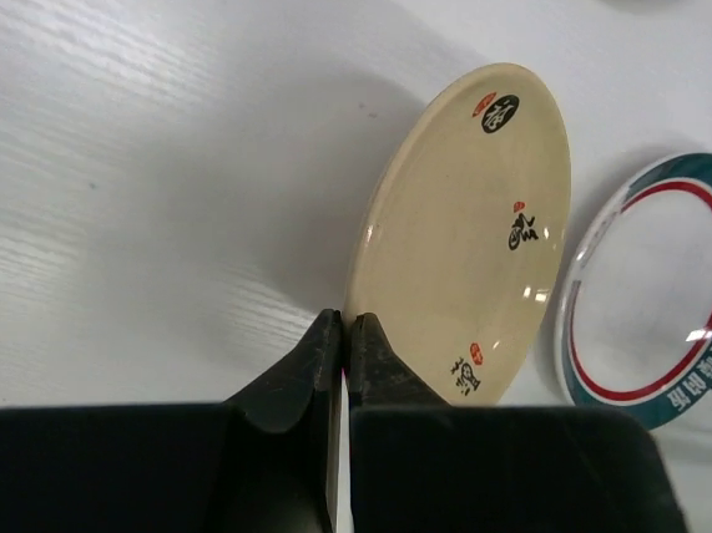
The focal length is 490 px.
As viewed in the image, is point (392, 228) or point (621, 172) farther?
point (621, 172)

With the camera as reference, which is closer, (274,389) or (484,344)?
(274,389)

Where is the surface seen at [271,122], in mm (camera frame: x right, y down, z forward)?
(-37, -63, 214)

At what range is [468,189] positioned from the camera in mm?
188

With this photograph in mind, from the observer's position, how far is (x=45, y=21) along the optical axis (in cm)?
17.6

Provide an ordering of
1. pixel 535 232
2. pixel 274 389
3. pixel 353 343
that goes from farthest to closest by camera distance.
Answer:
pixel 535 232, pixel 353 343, pixel 274 389

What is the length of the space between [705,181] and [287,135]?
27.7 centimetres

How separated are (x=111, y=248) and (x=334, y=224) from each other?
9.7 cm

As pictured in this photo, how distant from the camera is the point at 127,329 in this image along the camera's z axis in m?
0.213

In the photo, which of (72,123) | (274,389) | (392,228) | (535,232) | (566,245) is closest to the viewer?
(274,389)

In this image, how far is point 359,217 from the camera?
240mm

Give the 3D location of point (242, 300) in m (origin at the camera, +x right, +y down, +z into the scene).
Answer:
(-0.053, 0.016, 0.229)

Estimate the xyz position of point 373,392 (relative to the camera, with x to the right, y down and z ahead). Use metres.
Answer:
(0.003, 0.022, 0.085)

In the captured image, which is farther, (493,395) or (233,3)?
(493,395)

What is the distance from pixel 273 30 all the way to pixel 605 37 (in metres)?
0.189

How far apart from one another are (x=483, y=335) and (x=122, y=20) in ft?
0.642

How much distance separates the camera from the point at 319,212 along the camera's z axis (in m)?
0.232

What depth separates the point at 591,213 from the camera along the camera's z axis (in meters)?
0.298

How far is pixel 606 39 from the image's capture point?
0.887 ft

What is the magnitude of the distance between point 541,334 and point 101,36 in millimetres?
277

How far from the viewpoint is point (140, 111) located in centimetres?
19.4

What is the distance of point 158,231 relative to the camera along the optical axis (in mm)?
208

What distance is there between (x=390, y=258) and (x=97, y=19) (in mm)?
140
